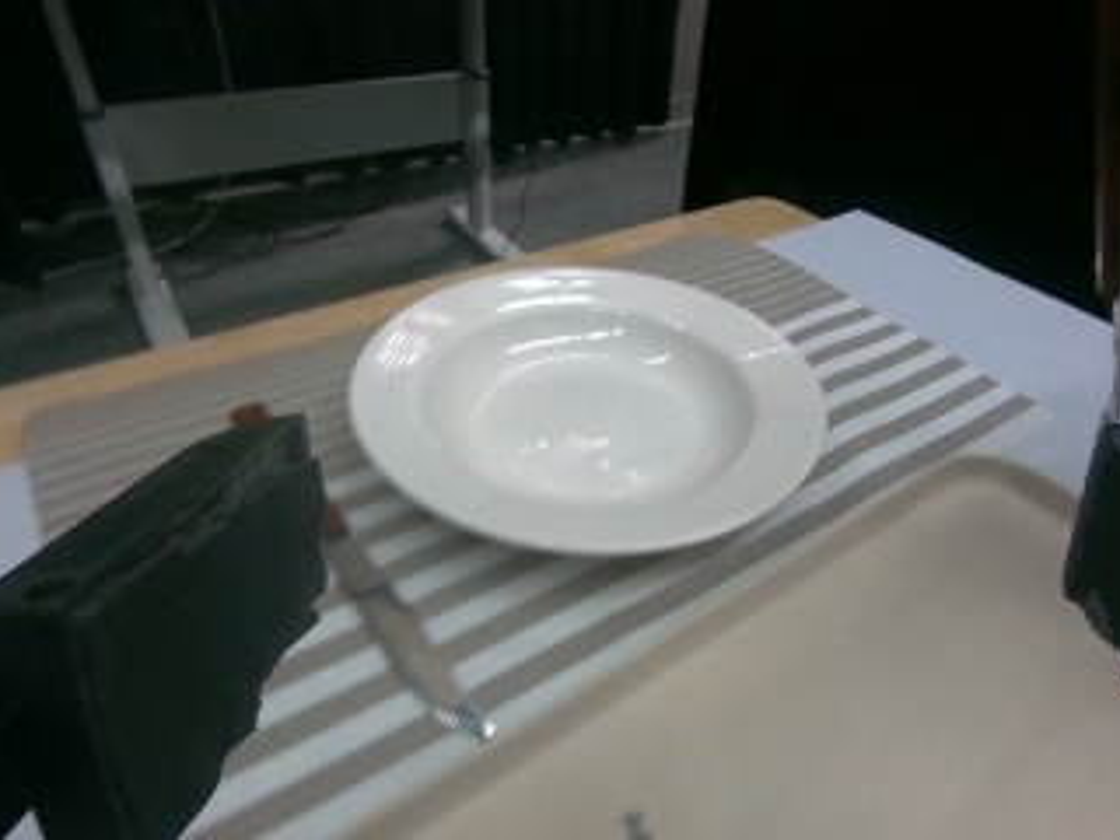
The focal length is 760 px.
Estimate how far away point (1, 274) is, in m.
1.389
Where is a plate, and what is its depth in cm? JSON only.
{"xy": [582, 404], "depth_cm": 37.9}
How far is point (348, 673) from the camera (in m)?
0.259
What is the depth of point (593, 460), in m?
0.346
